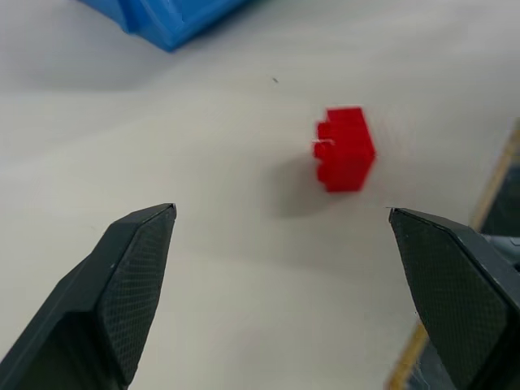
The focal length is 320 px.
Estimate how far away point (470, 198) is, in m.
0.158
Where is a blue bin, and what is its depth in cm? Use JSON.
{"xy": [166, 23], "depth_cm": 20.8}
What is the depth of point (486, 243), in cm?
7.0
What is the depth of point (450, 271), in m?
0.072
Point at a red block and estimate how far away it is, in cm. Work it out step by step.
Location: (344, 146)
Edges: (342, 108), (346, 190)
Span in pixels = sqrt((346 - 342)^2 + (190 - 108)^2) = 82 px
Real span: about 4.2 cm
Depth = focal length * real span / span in pixels = 320 * 4.2 / 82 = 16.4 cm
